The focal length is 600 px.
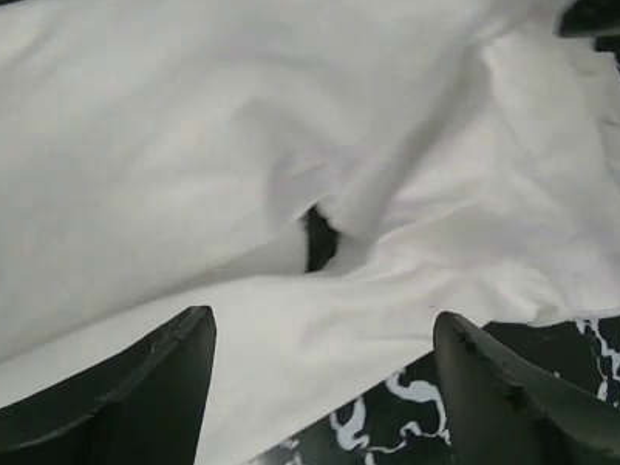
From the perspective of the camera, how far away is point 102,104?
277 mm

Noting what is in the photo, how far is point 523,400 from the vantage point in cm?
8.9

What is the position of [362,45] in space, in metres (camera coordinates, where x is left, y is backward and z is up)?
(-0.029, -0.327, 0.101)

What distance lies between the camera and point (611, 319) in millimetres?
396

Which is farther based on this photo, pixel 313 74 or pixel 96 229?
pixel 313 74

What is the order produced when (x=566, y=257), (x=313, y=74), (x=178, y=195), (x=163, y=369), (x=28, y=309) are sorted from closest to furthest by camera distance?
(x=163, y=369), (x=28, y=309), (x=178, y=195), (x=313, y=74), (x=566, y=257)

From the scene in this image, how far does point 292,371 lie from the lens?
30.2 centimetres

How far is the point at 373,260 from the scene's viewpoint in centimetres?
31.2

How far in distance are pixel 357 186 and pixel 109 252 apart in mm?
128

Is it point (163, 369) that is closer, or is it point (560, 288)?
point (163, 369)

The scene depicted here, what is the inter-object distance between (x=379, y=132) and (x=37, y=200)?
0.171 m

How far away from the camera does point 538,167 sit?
36.1 centimetres

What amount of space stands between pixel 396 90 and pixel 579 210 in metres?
0.140

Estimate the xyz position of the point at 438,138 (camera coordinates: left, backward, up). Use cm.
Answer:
(-7.2, -33.5, 5.2)

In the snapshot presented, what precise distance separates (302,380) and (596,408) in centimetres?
22.8

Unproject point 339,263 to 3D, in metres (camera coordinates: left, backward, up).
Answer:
(-0.016, -0.315, -0.016)

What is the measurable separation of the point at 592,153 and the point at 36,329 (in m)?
0.335

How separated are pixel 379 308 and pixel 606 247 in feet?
0.525

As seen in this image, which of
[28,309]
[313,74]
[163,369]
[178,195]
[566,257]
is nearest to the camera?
[163,369]

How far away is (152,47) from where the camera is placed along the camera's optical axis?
0.287 metres

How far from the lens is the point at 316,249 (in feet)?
1.025

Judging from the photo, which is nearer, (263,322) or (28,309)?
(28,309)

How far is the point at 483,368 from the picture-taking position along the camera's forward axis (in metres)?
0.109
